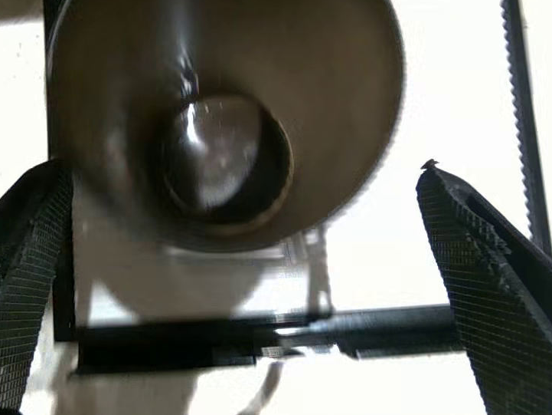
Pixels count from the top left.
Where along the depth axis is pixel <225, 179>, counting from the camera? (in cm) Digits only.
Answer: 20.7
Determine whether pixel <419, 143> is positioned at a distance of less than 15 centimeters from the camera. True or false?
Answer: false
how far away is pixel <196, 301> from the camera in this shot
(in cm) Digits only.
Answer: 20.7
Could you work out the distance between pixel <124, 320> and pixel <294, 291>? (in cm) Digits only.
Answer: 7.2
how far away is pixel <124, 320> from the camera in this shot
(in cm) Digits only.
Answer: 20.2
How much distance separates the camera from pixel <294, 291>? (in cm) Digits only.
Answer: 21.1
